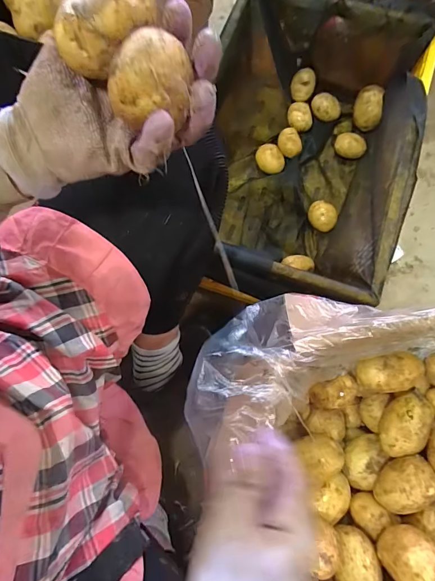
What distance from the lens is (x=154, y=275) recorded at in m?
0.439

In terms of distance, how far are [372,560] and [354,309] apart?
304 mm

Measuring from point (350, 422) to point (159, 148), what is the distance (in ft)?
1.662

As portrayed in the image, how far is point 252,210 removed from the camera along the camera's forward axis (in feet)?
2.716

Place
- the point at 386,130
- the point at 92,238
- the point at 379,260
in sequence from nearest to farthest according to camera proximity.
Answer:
the point at 92,238 < the point at 379,260 < the point at 386,130

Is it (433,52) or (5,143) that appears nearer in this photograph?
(5,143)

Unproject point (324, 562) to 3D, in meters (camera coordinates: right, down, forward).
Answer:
(0.122, 0.309, 0.418)

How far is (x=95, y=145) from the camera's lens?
26.4cm

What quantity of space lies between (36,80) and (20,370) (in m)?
0.256

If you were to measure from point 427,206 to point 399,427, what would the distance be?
1.815 feet

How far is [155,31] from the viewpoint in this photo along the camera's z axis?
0.746 feet

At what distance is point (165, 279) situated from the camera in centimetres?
45.5

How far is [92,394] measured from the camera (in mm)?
418

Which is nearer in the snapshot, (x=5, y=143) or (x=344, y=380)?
(x=5, y=143)

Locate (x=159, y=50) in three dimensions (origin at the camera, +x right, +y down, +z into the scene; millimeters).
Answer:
(-35, -144, 221)

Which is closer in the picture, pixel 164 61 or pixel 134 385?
pixel 164 61

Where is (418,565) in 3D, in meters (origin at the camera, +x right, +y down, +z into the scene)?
(0.222, 0.303, 0.404)

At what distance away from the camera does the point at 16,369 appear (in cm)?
35.8

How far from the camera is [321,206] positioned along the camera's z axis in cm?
76.1

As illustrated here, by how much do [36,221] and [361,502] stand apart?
538 millimetres

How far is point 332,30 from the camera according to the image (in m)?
0.774

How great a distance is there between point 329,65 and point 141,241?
71.3cm

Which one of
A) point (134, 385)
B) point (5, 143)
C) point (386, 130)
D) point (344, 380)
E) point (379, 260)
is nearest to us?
point (5, 143)
